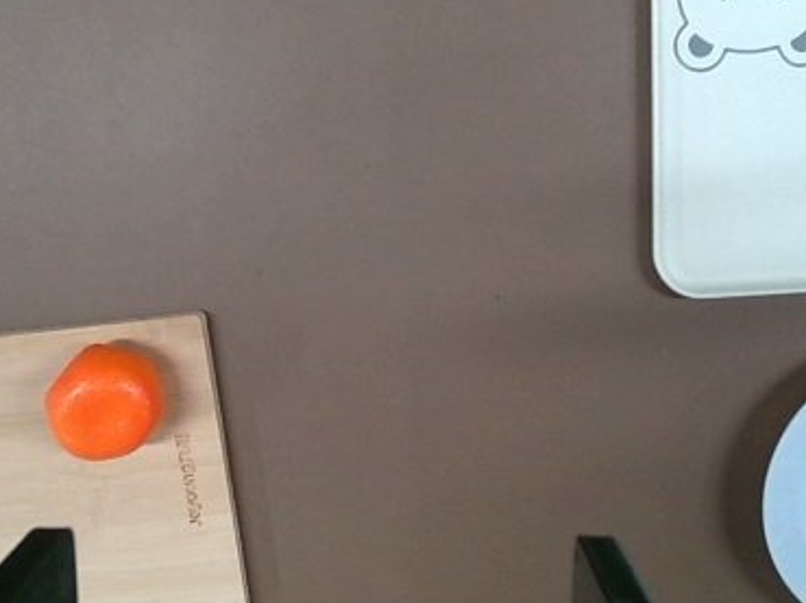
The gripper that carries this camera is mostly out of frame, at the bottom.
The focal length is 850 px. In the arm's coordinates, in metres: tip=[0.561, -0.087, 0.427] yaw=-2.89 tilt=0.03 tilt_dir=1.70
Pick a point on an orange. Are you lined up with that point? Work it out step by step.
Orange: pixel (103, 405)
Going straight down, the gripper lands at: (367, 282)
Error right in the image ≈ -0.166 m
Error up in the image ≈ -0.066 m
Image right, in the arm's axes = (cos(yaw), sin(yaw)) = (cos(-2.89), sin(-2.89)) = (-0.969, -0.249)
Image up, in the arm's axes = (-sin(yaw), cos(yaw)) = (0.249, -0.969)
Move = error right * image right + error up * image up = -0.166 * (-0.969, -0.249) + (-0.066) * (0.249, -0.969) = (0.144, 0.105) m
New position = tip + move = (0.561, -0.087) + (0.144, 0.105) = (0.705, 0.018) m
Distance to move = sqrt(0.144^2 + 0.105^2) = 0.178 m
Lined up (within 0.02 m)? 0.178 >= 0.02, so no
